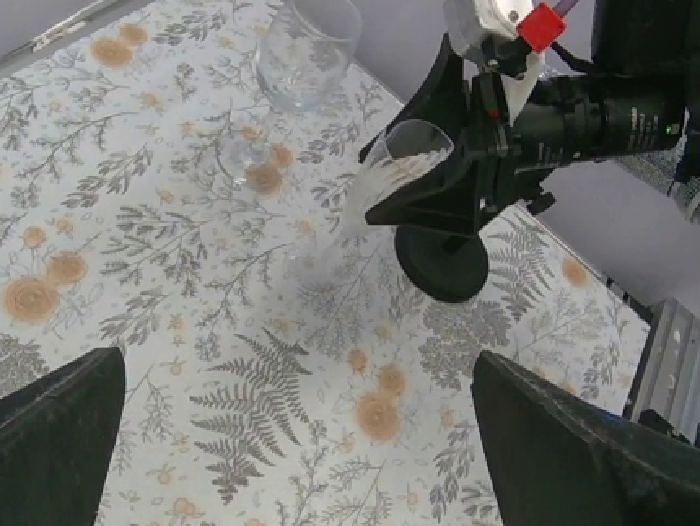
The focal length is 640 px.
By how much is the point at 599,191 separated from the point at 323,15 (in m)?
0.456

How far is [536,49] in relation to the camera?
342 mm

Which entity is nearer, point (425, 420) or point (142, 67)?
point (425, 420)

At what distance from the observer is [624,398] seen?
742mm

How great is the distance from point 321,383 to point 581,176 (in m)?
0.462

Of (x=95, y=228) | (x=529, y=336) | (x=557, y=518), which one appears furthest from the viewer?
(x=529, y=336)

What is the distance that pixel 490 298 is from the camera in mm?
725

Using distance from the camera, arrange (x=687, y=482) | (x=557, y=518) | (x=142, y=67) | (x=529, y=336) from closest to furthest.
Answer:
(x=687, y=482), (x=557, y=518), (x=142, y=67), (x=529, y=336)

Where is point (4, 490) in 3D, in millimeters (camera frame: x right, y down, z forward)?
(-49, 32, 86)

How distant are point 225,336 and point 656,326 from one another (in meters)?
0.580

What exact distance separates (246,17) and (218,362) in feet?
1.450

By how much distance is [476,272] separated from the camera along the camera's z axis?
712mm

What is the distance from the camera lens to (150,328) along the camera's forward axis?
0.523 meters

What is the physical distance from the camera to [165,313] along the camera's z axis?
53.6 cm

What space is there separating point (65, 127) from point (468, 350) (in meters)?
0.453

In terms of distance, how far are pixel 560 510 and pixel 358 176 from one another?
41.1 centimetres

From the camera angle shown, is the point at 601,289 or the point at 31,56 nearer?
the point at 31,56

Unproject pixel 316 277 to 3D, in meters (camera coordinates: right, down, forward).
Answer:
(-0.034, 0.015, 0.629)

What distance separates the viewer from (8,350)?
0.462m

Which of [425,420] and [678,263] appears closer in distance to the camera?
[425,420]

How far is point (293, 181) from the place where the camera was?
67.4 centimetres

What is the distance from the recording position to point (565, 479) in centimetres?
10.0

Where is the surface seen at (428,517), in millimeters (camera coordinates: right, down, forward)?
(69, 223, 558)
